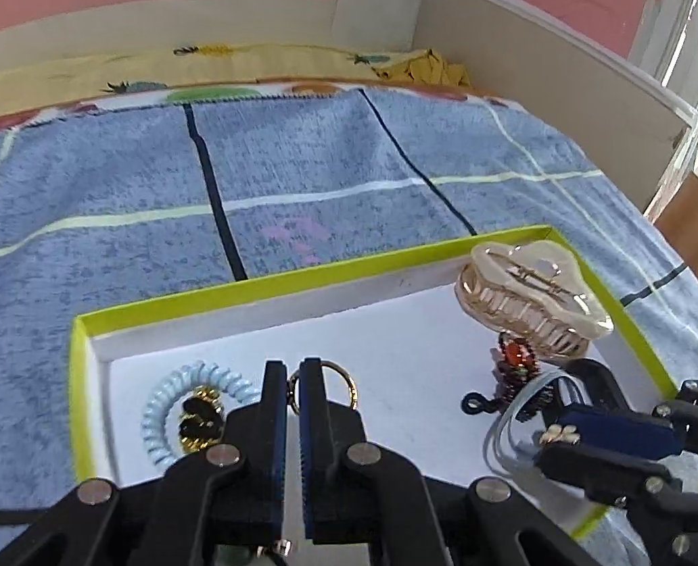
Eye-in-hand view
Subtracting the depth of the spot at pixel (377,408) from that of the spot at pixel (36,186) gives 36 millimetres.
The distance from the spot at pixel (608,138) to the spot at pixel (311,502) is 990 millimetres.
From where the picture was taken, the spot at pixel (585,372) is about 203 millimetres away.
